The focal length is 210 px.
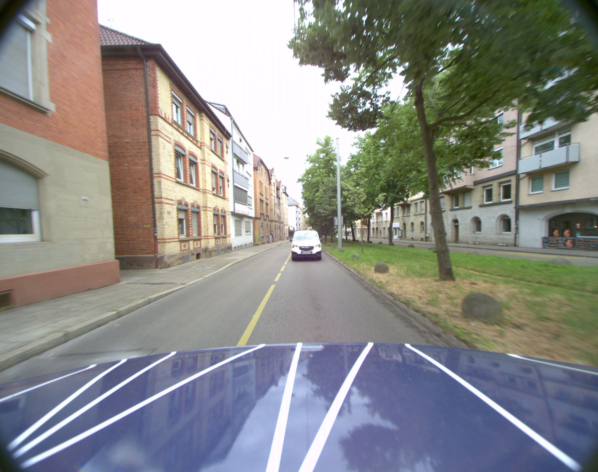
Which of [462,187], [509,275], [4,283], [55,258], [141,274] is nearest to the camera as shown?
[4,283]

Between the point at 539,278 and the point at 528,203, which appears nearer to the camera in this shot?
the point at 539,278

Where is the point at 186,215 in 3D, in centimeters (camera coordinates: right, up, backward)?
(-653, 132, -1210)

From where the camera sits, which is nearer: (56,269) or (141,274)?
(56,269)

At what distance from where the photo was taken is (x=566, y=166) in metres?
14.7

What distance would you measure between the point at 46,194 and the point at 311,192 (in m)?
23.3

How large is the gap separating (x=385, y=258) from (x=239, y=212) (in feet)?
46.1

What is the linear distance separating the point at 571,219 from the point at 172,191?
26109mm

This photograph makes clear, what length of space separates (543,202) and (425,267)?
16657 millimetres

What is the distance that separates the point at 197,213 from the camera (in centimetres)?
1357

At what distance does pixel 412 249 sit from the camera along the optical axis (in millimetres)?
15544

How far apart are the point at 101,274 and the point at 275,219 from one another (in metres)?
38.5

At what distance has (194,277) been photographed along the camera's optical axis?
9005 mm

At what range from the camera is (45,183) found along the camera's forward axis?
5.27 metres

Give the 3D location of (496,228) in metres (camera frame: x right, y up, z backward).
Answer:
(18.92, 0.96, -20.22)

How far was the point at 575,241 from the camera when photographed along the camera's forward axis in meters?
14.4

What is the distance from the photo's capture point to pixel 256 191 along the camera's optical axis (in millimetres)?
29688

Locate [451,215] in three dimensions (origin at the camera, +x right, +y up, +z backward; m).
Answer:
(19.04, 2.91, -26.48)

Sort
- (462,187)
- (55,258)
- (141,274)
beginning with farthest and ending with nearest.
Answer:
1. (462,187)
2. (141,274)
3. (55,258)

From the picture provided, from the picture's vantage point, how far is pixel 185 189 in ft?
39.3

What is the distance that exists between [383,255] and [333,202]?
7.38 m

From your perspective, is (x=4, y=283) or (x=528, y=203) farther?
(x=528, y=203)

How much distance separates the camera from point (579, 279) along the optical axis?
537cm
